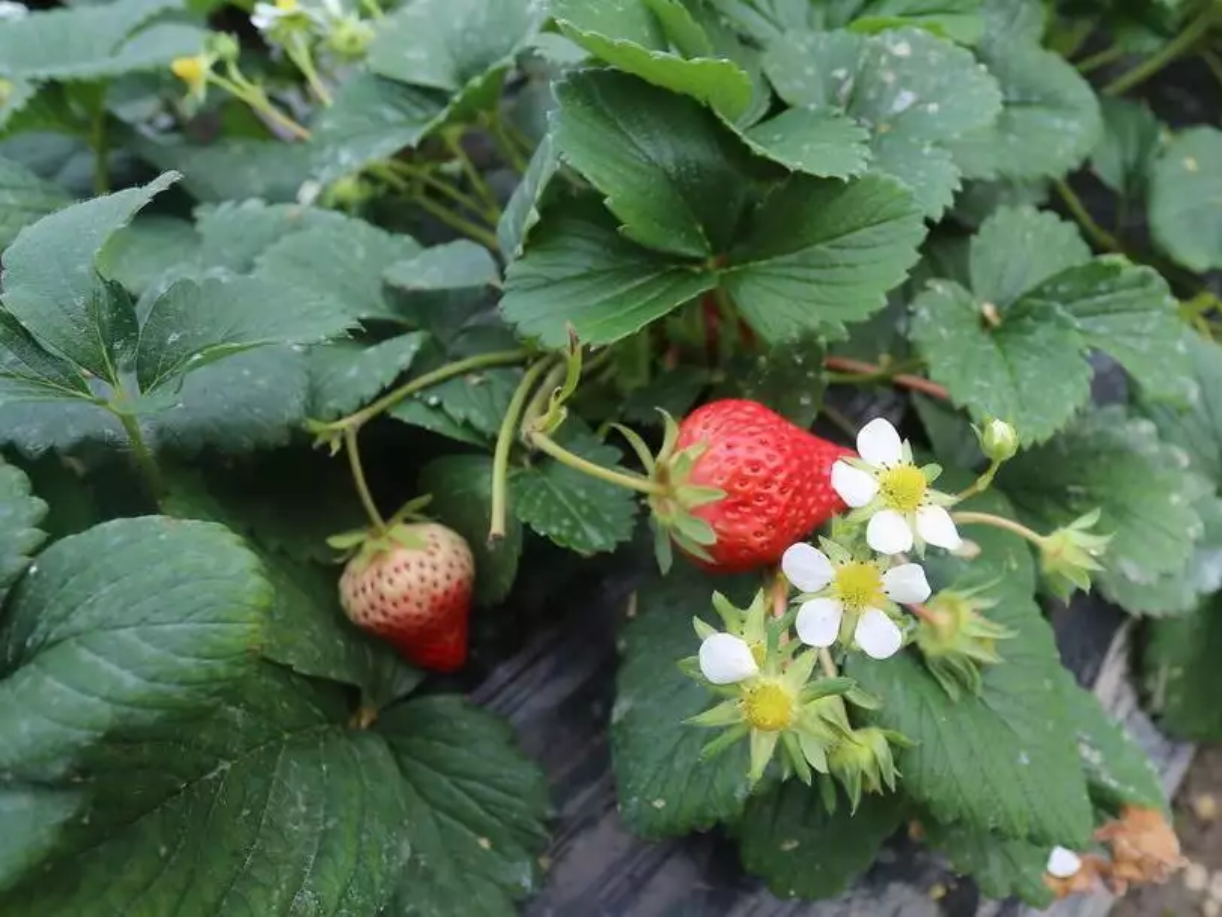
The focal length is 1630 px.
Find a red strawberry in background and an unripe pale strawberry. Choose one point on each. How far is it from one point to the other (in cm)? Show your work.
Red strawberry in background: pixel (756, 481), depth ≈ 29.6 cm
Unripe pale strawberry: pixel (414, 592), depth ≈ 32.3 cm
Gap in the image plane ≈ 7.2 cm
Depth gap = 32.3 - 29.6 = 2.7 cm
Distance = √(gap in the image plane² + depth gap²) = √(7.2² + 2.7²) = 7.7 cm
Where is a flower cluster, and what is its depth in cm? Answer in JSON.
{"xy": [864, 615], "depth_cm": 27.5}
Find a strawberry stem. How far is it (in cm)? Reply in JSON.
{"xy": [425, 384], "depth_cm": 34.0}
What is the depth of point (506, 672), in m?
0.371
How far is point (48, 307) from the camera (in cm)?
28.6
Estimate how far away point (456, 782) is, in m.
0.338
